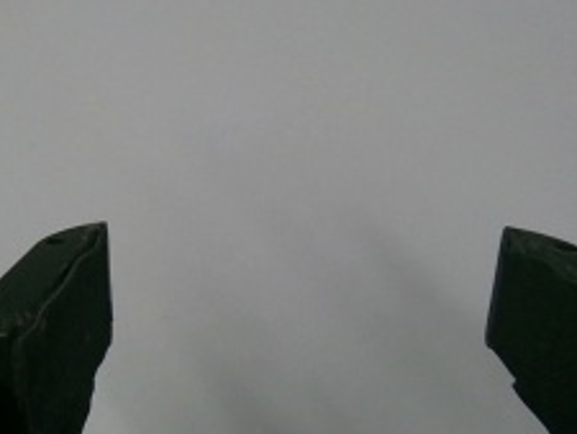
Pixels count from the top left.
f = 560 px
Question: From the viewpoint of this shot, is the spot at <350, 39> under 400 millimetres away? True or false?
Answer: True.

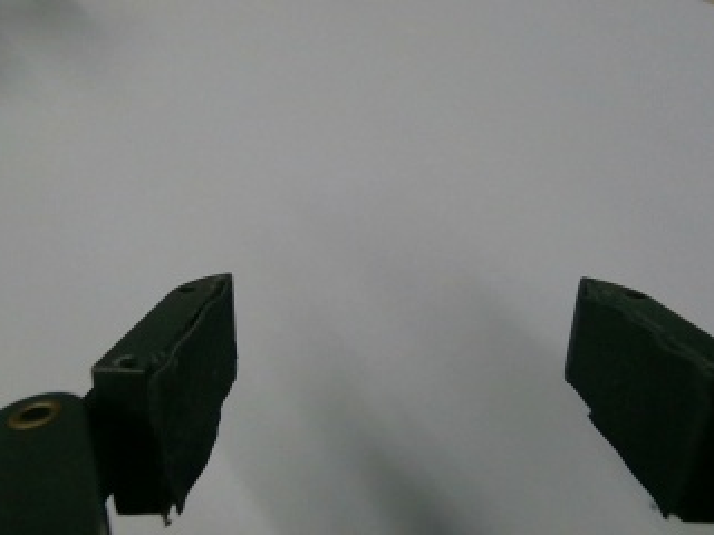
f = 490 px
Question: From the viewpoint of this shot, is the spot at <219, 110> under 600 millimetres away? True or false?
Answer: True.

